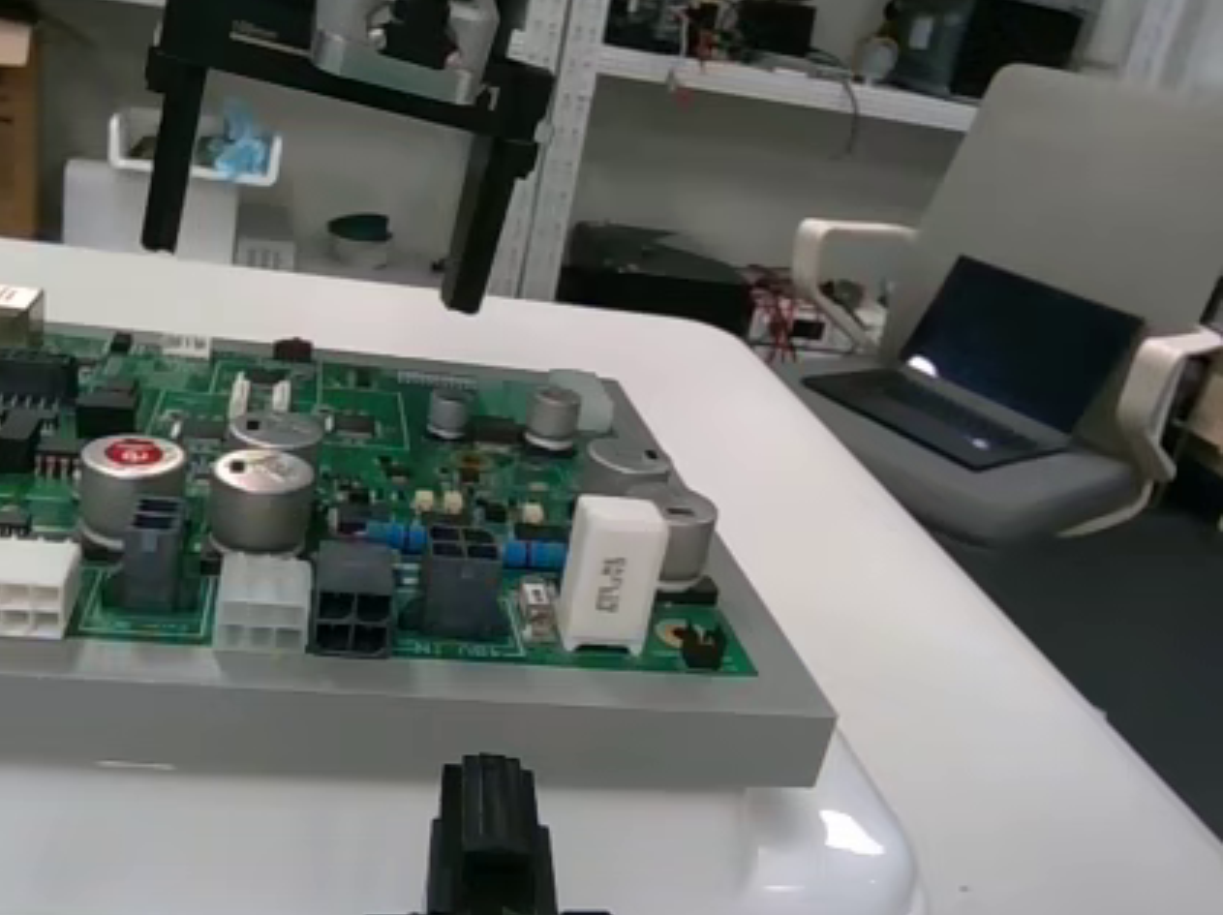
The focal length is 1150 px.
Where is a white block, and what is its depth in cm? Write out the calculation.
Pixel: (614, 559)
Edge pixels: (599, 643), (626, 500)
Apparent size = √((626 - 599)² + (643 - 500)²) = 146 px
Actual size ≈ 2.5 cm
Distance from the camera = focal length · actual size / apparent size = 1150 · 2.5 / 146 = 19.7 cm
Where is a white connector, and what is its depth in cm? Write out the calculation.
Pixel: (251, 602)
Edge pixels: (216, 600), (309, 606)
Apparent size = √((309 - 216)² + (606 - 600)²) = 93 px
Actual size ≈ 1.4 cm
Distance from the camera = focal length · actual size / apparent size = 1150 · 1.4 / 93 = 17.3 cm
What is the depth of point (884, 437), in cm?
156.3
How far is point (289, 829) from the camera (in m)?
0.185
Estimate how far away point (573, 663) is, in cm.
19.2
